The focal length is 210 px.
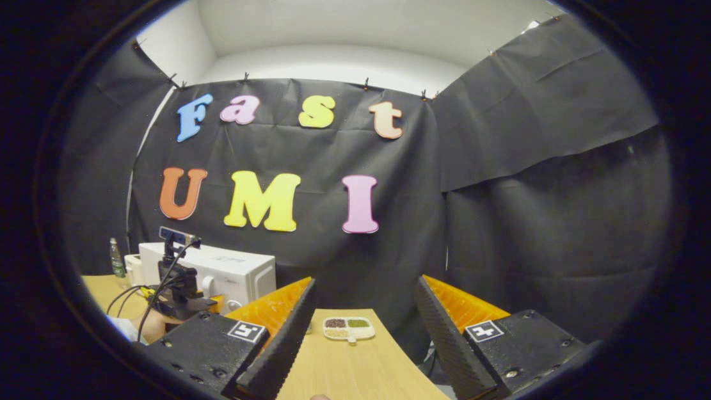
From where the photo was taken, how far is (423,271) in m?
0.931

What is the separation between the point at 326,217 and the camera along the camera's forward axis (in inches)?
37.11

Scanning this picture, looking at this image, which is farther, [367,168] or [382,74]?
[382,74]

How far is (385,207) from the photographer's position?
0.998 m

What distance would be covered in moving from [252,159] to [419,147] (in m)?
0.918

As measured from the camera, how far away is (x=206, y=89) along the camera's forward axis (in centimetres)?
89.0

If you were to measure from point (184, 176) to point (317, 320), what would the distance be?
1.009 m

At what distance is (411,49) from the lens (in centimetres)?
146.1

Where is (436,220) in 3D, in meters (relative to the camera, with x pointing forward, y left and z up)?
(1.000, -0.418, -0.120)

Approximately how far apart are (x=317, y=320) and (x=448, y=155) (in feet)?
3.550

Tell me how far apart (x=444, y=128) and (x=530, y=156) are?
23.45 inches

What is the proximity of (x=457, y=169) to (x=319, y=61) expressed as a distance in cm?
144.5

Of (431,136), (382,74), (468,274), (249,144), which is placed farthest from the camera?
(382,74)

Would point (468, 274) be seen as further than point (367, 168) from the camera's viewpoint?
No

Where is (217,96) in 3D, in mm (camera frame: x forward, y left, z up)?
(926, 869, 734)

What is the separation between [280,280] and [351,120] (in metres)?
1.014

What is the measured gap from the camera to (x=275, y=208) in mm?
923

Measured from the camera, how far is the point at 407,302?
2.918ft

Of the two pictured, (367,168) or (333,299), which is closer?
(333,299)

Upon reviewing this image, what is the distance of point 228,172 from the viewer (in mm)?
910

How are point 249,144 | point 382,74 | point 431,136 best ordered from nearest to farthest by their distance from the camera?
1. point 249,144
2. point 431,136
3. point 382,74

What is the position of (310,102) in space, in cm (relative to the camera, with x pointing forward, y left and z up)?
(107.3, 26.6, 64.8)

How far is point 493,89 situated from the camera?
0.696 m
